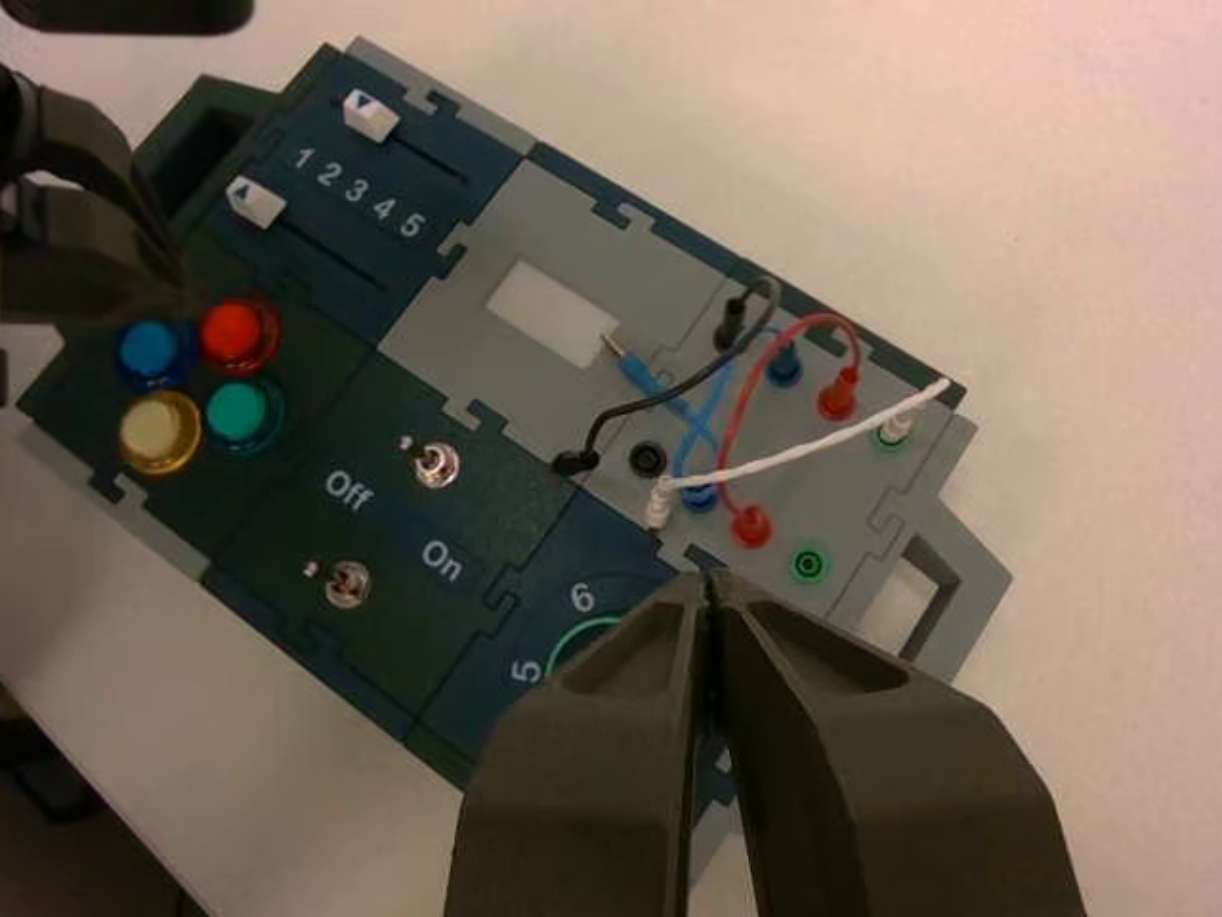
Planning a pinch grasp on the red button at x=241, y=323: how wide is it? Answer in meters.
0.028 m
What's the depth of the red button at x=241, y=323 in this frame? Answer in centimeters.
31.5 cm
